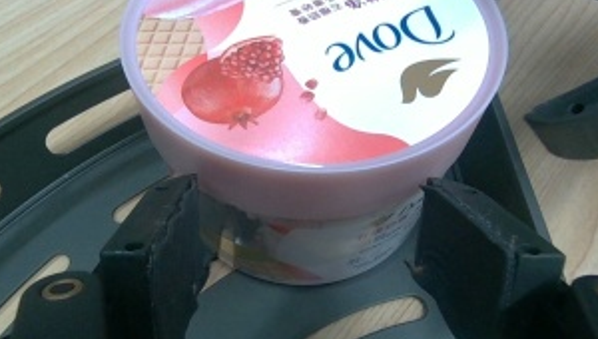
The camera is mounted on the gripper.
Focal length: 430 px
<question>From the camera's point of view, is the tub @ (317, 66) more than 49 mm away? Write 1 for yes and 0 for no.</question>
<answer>1</answer>
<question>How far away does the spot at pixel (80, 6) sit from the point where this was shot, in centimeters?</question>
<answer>22.9 cm.</answer>
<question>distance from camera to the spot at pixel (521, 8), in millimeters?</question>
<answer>234 mm.</answer>
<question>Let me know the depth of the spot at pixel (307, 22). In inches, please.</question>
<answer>3.7 in.</answer>
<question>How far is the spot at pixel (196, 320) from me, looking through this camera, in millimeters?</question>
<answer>138 mm.</answer>
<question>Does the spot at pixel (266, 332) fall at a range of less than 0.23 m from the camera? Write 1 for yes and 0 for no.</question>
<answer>1</answer>
